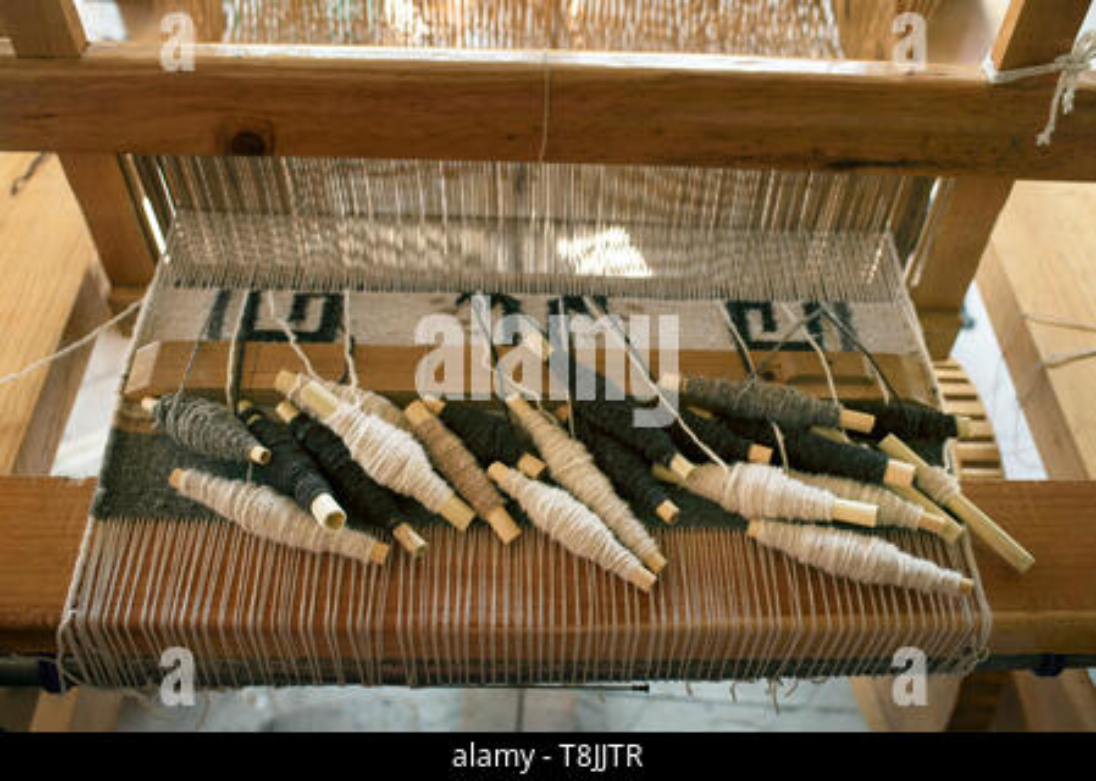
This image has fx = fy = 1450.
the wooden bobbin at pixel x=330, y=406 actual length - 16 centimeters
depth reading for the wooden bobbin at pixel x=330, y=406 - 98 centimeters
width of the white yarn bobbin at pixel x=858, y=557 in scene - 3 centimeters
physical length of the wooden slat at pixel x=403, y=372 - 58 centimeters
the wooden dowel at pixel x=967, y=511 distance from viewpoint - 98 centimeters
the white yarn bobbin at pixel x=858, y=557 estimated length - 15 centimeters
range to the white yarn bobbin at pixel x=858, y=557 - 95 centimeters
